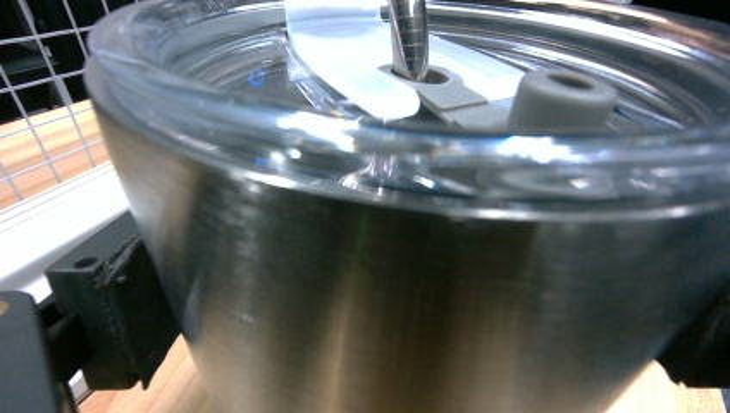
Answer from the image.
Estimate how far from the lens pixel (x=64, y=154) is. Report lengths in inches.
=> approximately 13.0 inches
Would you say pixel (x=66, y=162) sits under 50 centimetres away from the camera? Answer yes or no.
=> yes
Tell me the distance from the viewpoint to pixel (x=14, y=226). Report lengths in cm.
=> approximately 22.8 centimetres
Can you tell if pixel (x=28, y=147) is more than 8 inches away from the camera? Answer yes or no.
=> yes
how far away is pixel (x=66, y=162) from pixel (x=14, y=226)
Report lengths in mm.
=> approximately 115 millimetres
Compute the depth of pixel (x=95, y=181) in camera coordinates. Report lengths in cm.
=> approximately 26.9 centimetres
